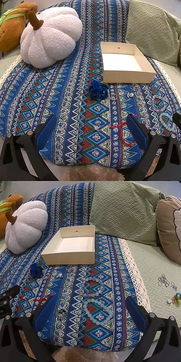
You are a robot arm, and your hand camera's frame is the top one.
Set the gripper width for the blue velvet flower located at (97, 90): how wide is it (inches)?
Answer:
2.1in.
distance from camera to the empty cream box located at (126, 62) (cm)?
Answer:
31.7cm.
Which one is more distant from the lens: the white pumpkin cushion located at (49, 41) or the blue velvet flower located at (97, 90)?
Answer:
The white pumpkin cushion.
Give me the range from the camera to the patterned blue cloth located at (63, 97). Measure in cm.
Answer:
23.1cm.
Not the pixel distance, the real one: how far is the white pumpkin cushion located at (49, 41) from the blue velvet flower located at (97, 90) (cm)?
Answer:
24.3cm.
